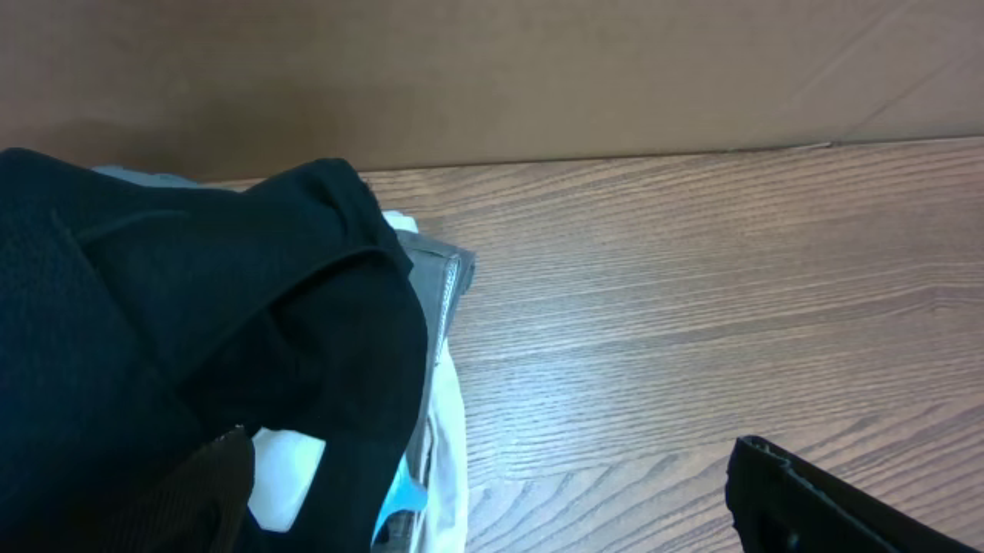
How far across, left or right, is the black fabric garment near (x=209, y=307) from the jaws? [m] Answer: left: 0.089m
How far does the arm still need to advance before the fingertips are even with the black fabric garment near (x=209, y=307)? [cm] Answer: approx. 6.6cm
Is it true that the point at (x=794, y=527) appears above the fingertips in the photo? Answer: no
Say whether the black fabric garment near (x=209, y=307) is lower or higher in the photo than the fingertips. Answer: higher
